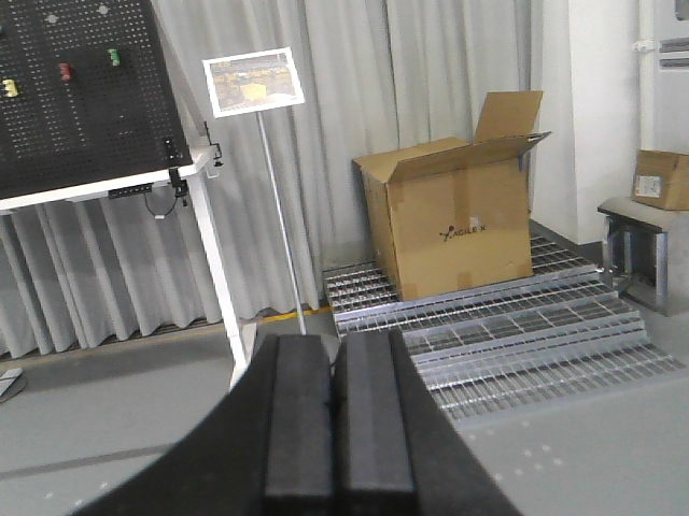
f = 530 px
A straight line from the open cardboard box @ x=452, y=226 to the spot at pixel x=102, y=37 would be 4.1 feet long.
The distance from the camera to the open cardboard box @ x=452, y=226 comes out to 6.1 feet.
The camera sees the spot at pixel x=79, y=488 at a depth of 5.2 feet.
